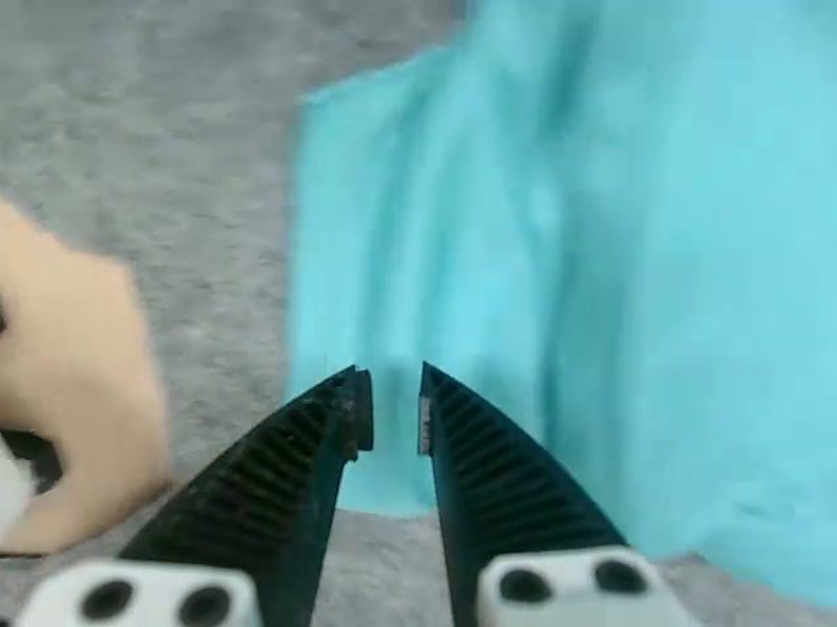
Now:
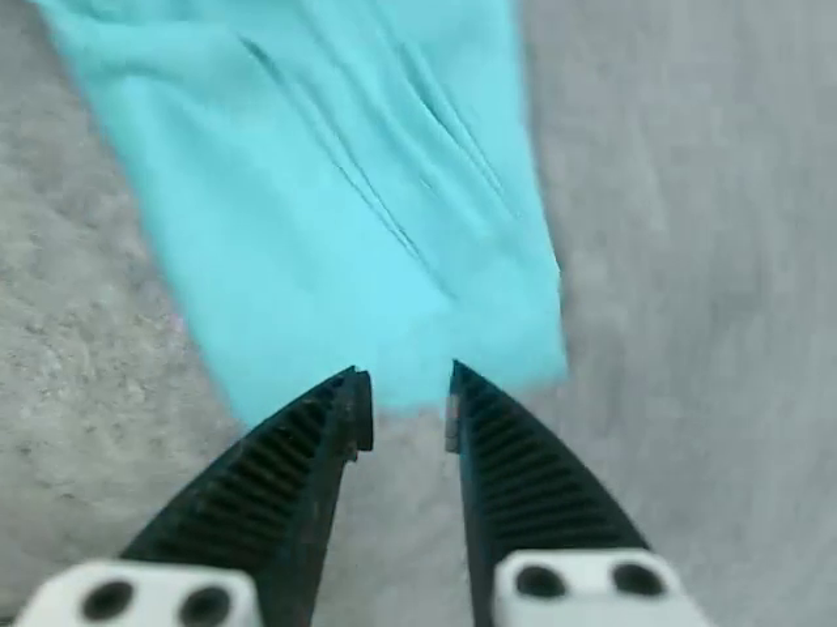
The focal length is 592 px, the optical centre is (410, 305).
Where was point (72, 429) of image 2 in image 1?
hidden
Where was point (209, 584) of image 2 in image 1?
on the gripper
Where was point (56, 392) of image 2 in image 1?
hidden
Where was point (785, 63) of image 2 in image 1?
out of view
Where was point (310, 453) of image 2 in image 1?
on the gripper
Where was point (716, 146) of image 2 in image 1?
out of view
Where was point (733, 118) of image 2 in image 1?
out of view
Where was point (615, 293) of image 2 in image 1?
out of view
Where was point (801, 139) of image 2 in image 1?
out of view
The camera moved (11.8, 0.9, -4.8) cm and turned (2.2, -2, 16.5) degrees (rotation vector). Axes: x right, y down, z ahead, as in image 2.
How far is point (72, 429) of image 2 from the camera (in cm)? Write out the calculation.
In image 1: hidden, so can't triangulate
Depth by eye ≈ 22.6 cm
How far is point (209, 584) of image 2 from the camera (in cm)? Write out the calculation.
In image 1: it moves with the camera, so can't triangulate
Depth by eye ≈ 7.4 cm
